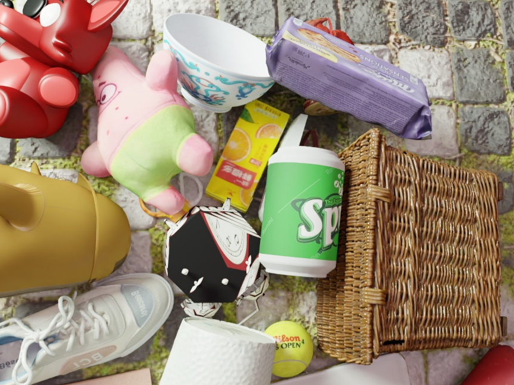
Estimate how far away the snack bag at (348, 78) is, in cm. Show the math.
Edges: (272, 38), (431, 125)
Real size: about 20.5 cm
Size in the image = sqrt((431 - 272)^2 + (125 - 38)^2) = 181 px
Focal length: about 540 px
Depth = focal length * real size / size in the image = 540 * 20.5 / 181 = 61.2 cm
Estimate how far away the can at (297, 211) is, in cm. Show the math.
Edges: (309, 146), (296, 276)
Real size: about 14.8 cm
Size in the image = sqrt((309 - 296)^2 + (276 - 146)^2) = 131 px
Depth = focal length * real size / size in the image = 540 * 14.8 / 131 = 61.0 cm
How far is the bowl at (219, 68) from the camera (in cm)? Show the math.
Edges: (163, 46), (266, 46)
Real size: about 12.3 cm
Size in the image = 266 - 163 = 103 px
Depth = focal length * real size / size in the image = 540 * 12.3 / 103 = 64.5 cm
